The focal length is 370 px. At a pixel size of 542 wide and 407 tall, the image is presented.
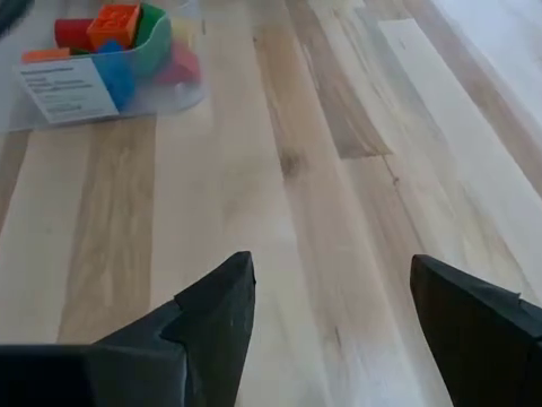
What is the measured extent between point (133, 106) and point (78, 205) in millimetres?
95

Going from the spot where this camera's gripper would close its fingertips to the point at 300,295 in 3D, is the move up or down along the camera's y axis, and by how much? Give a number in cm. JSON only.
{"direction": "down", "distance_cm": 3.3}

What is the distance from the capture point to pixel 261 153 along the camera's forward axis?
272 mm

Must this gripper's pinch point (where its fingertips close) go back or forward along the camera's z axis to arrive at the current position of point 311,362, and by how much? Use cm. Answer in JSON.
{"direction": "forward", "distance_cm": 7.8}

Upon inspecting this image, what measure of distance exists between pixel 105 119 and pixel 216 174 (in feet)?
0.35

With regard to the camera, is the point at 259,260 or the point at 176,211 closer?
the point at 259,260

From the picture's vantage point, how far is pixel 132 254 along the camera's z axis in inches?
8.90

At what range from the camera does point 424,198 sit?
9.58 inches

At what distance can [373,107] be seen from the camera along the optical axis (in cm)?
29.8

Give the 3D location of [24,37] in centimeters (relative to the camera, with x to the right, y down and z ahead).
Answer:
(-23.2, -15.6, 36.5)

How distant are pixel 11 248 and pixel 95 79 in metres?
0.12

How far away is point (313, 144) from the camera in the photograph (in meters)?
0.28

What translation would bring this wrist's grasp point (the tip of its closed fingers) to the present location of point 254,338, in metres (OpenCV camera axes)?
(-0.028, 0.052, 0.086)

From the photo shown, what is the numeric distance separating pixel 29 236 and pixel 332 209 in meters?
0.19

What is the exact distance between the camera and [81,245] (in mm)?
231

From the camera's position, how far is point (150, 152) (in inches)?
10.84

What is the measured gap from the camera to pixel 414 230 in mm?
228

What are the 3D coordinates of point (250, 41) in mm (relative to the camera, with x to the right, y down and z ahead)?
(-19, -157, 359)

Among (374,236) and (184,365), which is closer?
(184,365)

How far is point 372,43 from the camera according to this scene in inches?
13.93

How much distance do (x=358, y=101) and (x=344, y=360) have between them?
207 millimetres

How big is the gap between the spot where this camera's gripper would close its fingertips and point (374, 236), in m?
0.13

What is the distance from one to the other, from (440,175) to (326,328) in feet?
0.46

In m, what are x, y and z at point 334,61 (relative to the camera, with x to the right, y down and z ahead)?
(0.060, -0.131, 0.337)

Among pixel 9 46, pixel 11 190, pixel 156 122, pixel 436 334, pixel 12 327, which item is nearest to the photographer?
pixel 436 334

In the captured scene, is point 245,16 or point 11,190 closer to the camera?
point 11,190

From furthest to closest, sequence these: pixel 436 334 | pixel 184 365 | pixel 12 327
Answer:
pixel 12 327
pixel 436 334
pixel 184 365
